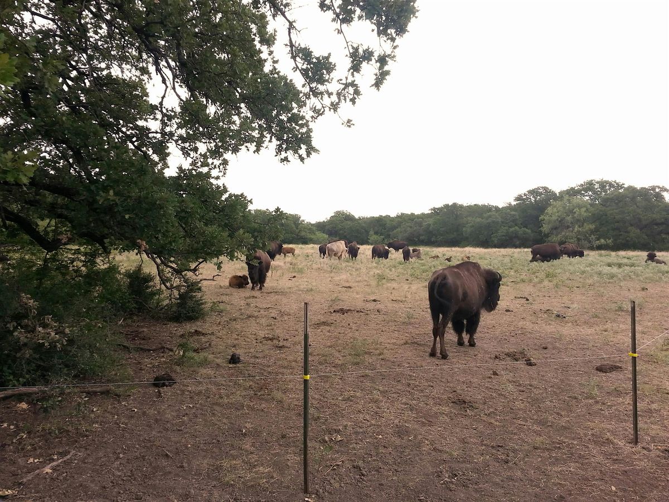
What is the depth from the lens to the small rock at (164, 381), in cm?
547.3
